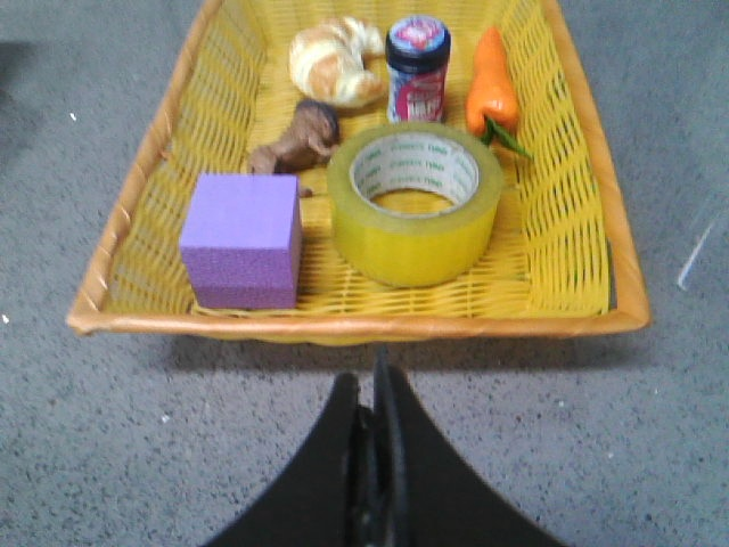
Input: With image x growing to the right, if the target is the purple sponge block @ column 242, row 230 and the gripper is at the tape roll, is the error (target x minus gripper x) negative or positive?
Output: negative
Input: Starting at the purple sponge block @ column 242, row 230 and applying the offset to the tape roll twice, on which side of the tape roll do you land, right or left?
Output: right
